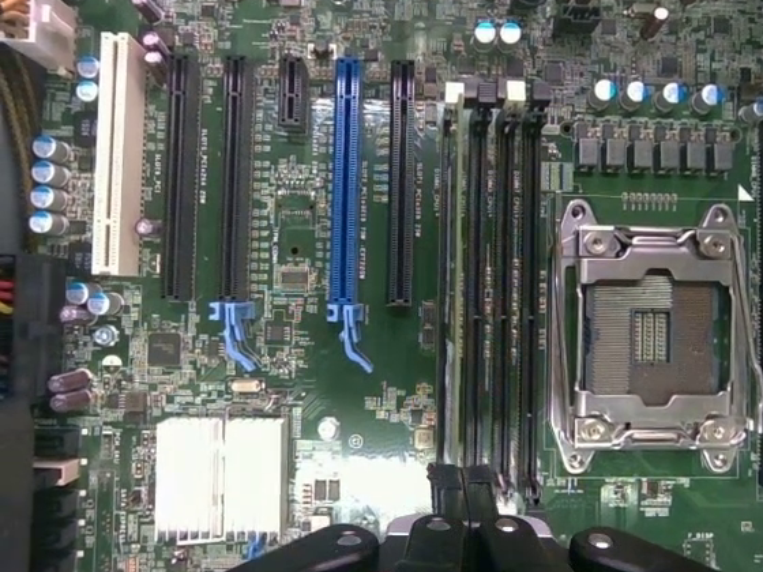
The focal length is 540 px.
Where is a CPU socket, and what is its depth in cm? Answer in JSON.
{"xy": [653, 338], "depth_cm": 20.3}
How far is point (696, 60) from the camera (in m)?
0.21
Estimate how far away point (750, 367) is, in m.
0.20
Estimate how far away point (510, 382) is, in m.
0.20
